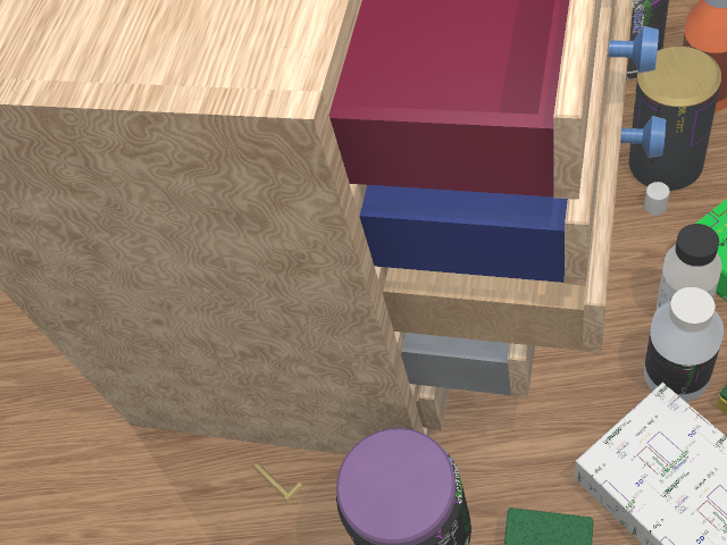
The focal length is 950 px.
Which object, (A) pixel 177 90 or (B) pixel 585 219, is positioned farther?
(B) pixel 585 219

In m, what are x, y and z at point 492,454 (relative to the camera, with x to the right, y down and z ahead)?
(0.103, 0.145, 0.758)

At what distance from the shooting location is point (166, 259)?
55.3cm

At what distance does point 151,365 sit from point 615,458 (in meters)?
0.35

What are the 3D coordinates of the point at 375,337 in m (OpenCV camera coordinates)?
(0.007, 0.040, 0.584)

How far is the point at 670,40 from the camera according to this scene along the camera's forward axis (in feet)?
3.14

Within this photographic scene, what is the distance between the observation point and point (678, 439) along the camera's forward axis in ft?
2.29

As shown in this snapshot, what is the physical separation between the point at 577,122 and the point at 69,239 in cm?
30.2

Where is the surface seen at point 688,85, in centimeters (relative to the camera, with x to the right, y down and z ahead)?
(26.3, -15.1, 76.7)

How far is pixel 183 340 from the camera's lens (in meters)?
0.65

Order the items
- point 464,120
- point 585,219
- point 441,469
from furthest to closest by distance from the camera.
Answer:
point 441,469 > point 585,219 > point 464,120

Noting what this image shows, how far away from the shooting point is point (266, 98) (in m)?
0.43

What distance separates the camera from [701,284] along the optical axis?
720 mm

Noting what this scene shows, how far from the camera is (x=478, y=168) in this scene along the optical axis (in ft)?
1.52

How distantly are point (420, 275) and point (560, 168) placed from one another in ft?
0.70

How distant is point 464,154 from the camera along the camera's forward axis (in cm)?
45.6

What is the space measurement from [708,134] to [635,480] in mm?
311

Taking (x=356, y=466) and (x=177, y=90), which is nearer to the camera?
(x=177, y=90)

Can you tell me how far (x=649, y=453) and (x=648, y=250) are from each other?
207 mm

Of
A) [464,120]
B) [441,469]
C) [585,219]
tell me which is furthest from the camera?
[441,469]

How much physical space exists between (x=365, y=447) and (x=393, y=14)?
0.29 m

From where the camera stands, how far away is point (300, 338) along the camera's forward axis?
0.61 meters
